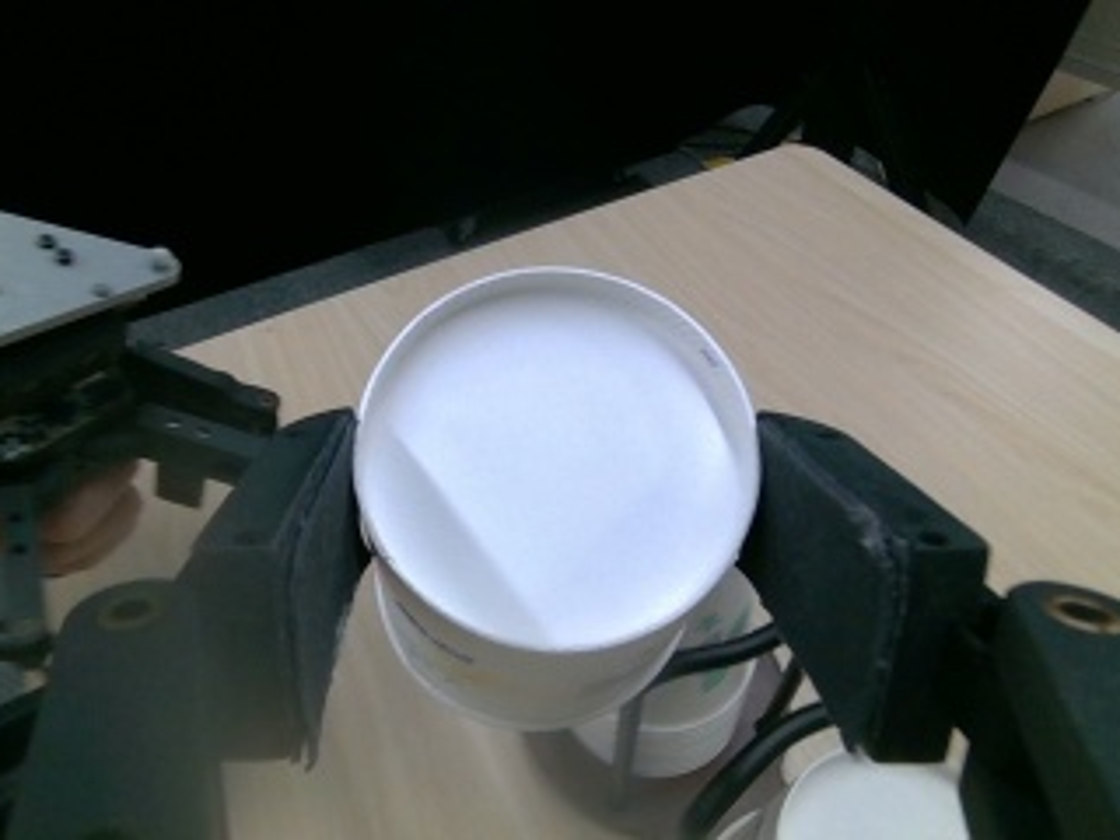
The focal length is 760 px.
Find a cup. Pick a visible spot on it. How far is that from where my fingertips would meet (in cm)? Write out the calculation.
Where the fingertips would meet: at (545, 463), depth ≈ 11.2 cm
Cup: at (554, 449), depth ≈ 9.0 cm
Forward = object depth - fingertip depth = 9.0 - 11.2 = -2.2 cm
Right of the fingertips ≈ -0.1 cm
Down from the fingertips ≈ -0.3 cm
Straight-line distance = √(forward² + right² + down²) = √((-2.2)² + (-0.1)² + (-0.3)²) = 2.2 cm
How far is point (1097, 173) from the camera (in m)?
1.524
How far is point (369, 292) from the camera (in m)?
0.526
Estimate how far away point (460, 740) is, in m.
0.313
